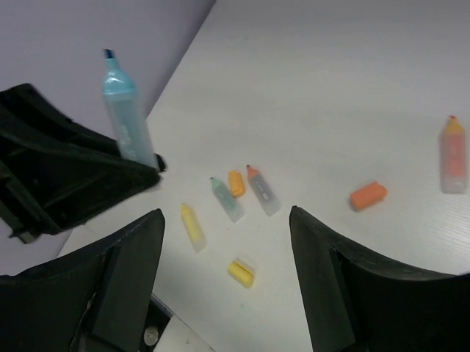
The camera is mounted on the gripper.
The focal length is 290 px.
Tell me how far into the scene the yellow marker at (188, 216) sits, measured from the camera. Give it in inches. 20.7 in
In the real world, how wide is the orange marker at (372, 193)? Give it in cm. 2.4 cm
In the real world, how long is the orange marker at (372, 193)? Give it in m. 0.045 m
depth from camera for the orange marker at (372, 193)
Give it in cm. 37.1 cm
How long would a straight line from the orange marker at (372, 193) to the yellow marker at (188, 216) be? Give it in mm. 308 mm
